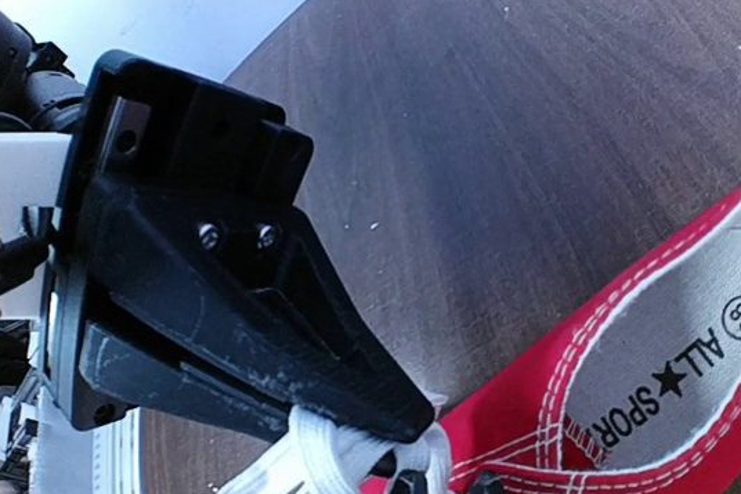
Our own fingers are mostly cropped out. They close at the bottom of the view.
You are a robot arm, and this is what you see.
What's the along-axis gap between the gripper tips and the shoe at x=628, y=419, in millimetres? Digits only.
30
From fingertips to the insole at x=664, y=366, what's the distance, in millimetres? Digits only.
73
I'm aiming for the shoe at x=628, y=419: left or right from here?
right
